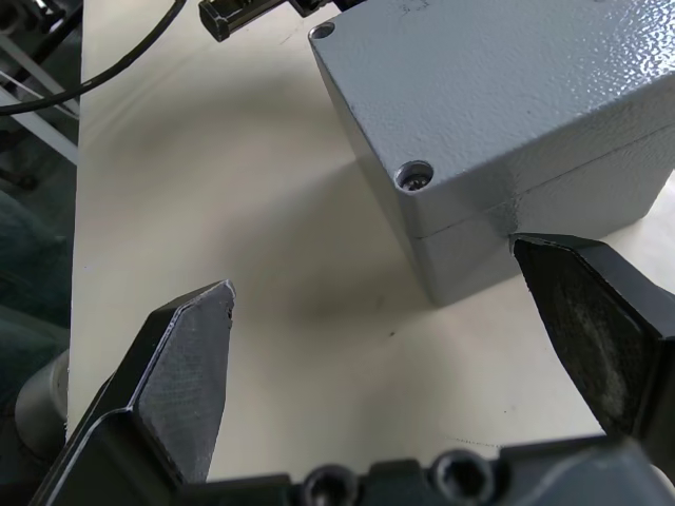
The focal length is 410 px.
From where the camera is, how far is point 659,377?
0.061 m

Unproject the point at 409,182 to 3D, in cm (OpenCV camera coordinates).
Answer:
(1.5, -1.5, 8.8)

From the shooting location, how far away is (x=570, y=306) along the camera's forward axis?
3.11 inches

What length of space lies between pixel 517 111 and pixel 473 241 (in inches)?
1.38

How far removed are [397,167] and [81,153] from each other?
24.6cm

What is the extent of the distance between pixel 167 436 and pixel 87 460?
0.041 feet

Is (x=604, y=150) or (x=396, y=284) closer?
(x=604, y=150)

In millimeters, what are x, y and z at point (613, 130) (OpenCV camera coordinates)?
(60, -26, 88)

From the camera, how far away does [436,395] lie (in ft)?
0.412

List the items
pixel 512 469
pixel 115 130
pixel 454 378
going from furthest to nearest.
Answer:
pixel 115 130 → pixel 454 378 → pixel 512 469

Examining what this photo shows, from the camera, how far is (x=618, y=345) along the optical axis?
66 mm

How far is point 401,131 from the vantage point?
0.305 feet

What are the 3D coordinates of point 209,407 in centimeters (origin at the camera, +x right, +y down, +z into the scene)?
(-2.5, 3.1, 8.1)

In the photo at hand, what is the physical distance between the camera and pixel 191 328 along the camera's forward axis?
80mm

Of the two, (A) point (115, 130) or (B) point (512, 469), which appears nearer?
(B) point (512, 469)

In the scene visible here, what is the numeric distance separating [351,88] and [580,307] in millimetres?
73

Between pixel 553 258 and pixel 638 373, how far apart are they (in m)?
0.028

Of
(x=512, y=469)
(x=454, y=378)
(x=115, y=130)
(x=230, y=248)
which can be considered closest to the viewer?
(x=512, y=469)

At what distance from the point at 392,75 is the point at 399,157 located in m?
0.028

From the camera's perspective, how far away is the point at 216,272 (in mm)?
175

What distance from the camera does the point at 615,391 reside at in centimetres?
6.8

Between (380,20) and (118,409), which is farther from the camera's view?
(380,20)

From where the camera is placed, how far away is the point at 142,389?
63 millimetres
